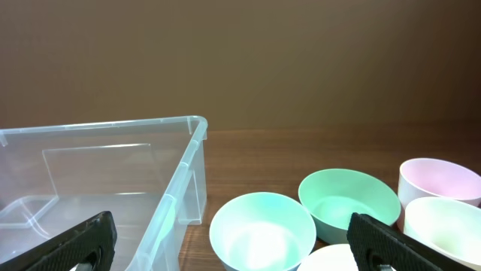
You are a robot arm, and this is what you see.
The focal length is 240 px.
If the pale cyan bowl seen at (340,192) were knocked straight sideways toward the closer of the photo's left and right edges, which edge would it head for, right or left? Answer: Right.
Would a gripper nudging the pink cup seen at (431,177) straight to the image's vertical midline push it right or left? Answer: Left.
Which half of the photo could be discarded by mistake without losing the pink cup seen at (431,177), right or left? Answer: Left.
